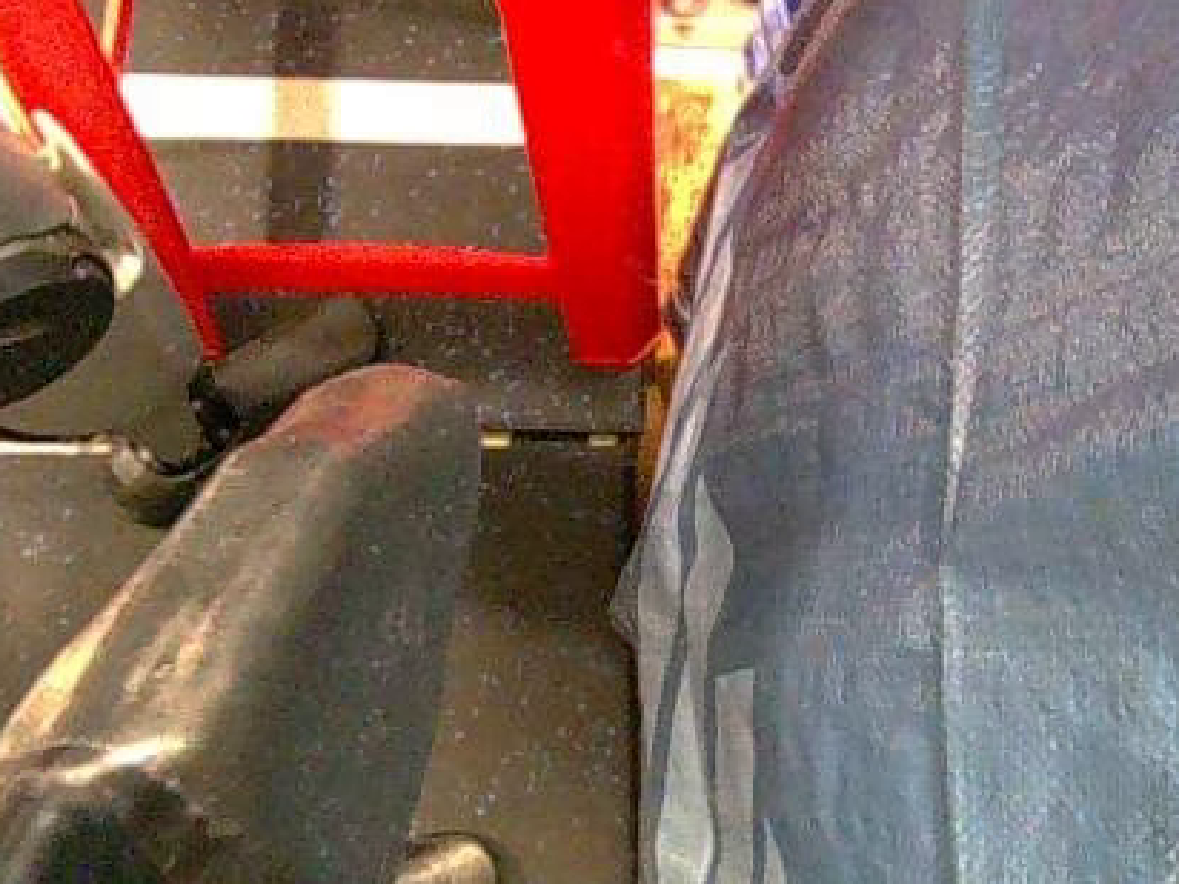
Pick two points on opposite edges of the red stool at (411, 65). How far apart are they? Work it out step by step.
Actual size ≈ 27.1 cm
Endpoints: (1, 65), (651, 65)
Size in pixels = 651 − 1 = 650 px
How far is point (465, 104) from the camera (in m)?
0.841
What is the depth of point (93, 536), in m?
0.743
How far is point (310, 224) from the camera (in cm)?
81.2
